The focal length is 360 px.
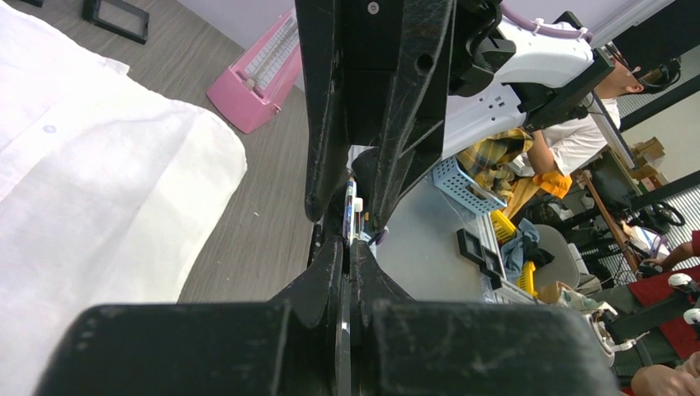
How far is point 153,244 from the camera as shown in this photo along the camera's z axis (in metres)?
0.38

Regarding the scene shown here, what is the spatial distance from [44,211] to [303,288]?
1.259 feet

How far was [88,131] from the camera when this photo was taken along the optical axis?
413 millimetres

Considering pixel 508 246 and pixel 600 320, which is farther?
pixel 508 246

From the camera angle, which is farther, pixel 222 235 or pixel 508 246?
pixel 508 246

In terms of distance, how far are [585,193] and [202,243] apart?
3.94 m

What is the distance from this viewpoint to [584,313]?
1060 millimetres

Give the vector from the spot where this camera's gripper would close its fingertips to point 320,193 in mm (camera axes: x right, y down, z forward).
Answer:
(-11, -21, 21)

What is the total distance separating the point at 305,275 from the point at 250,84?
1.684 feet

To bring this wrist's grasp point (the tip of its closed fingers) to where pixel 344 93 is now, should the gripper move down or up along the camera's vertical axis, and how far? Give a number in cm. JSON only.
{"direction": "up", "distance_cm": 7.7}

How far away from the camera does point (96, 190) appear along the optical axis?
0.38m

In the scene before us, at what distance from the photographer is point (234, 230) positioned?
1.582 ft

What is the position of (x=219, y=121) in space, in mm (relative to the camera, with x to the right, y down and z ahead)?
(-187, -111, 510)

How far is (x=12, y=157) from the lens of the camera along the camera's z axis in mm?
351

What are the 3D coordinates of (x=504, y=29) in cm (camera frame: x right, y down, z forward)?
(14.6, -16.1, 33.5)

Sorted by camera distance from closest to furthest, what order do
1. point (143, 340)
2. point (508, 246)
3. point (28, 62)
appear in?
1. point (143, 340)
2. point (28, 62)
3. point (508, 246)

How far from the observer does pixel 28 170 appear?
1.162ft

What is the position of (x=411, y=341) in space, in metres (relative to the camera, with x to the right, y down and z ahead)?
(0.005, 0.013, 0.032)

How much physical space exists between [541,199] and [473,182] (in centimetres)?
255.4

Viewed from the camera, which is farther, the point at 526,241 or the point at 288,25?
the point at 526,241

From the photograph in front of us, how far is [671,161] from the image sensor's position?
4.31 meters

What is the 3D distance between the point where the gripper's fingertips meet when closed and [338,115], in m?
0.07

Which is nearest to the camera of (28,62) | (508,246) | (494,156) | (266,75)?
(28,62)

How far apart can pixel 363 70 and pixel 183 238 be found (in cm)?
32.1

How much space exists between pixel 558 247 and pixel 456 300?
3.444ft

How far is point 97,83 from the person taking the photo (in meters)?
0.45

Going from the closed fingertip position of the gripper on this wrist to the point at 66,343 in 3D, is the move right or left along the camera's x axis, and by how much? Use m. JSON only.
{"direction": "left", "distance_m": 0.023}
